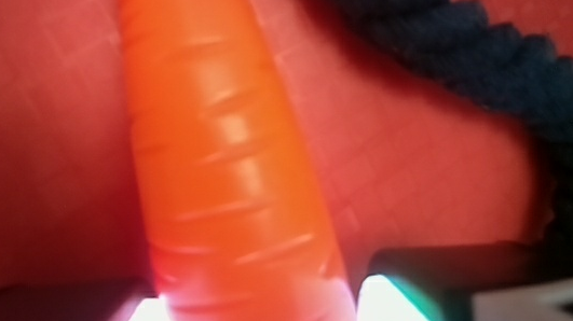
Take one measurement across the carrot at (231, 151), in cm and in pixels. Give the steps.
Actual size ≈ 2.4 cm
Edges: (137, 178), (299, 132)
Size in pixels = √((299 - 137)² + (178 - 132)²) = 168 px
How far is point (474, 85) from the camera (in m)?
0.070
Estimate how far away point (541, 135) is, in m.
0.085
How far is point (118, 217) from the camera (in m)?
0.063
